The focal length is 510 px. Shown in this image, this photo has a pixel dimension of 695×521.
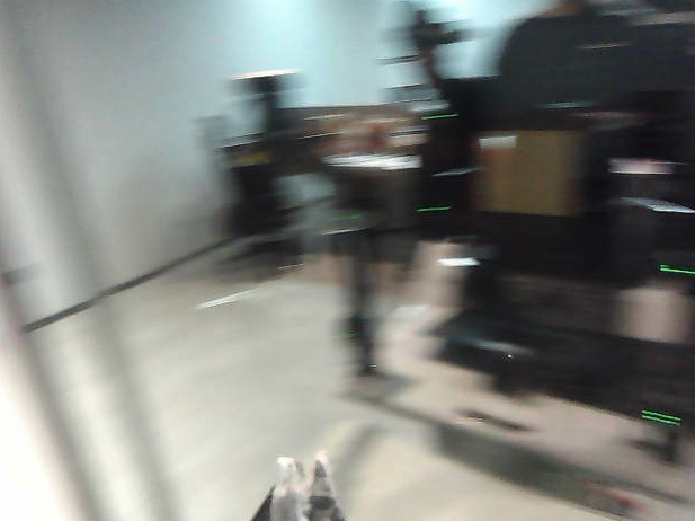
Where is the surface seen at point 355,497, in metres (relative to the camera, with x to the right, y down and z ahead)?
(0.014, 0.421, 0.913)

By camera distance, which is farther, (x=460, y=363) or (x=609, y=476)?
(x=460, y=363)

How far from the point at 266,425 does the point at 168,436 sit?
20.8 cm

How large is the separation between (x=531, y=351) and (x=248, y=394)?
66.6 cm

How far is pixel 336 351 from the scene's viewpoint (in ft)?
4.539

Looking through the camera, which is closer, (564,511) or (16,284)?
(16,284)

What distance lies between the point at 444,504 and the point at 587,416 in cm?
36.4

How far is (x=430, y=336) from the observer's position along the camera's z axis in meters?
1.360

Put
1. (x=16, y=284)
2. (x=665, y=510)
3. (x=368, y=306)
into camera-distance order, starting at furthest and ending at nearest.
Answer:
(x=368, y=306) > (x=665, y=510) > (x=16, y=284)

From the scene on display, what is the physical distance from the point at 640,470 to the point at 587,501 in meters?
0.120

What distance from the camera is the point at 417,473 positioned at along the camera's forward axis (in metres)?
0.956

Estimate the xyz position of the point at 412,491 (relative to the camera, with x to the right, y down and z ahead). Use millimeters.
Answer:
(117, 412, 916)

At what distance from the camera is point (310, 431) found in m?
1.090

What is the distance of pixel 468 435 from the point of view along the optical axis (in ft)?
3.346

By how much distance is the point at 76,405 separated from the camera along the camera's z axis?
124.7 centimetres

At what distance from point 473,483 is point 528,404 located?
0.790ft

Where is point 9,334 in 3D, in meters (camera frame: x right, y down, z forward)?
(-0.378, 0.083, 0.581)

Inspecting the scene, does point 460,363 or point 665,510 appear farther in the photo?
point 460,363

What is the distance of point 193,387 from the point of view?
1.292 meters

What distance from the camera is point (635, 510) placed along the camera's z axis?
837 millimetres

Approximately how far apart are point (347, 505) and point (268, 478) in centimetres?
16.9

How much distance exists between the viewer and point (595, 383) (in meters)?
1.080

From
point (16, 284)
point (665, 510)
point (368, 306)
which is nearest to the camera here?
point (16, 284)
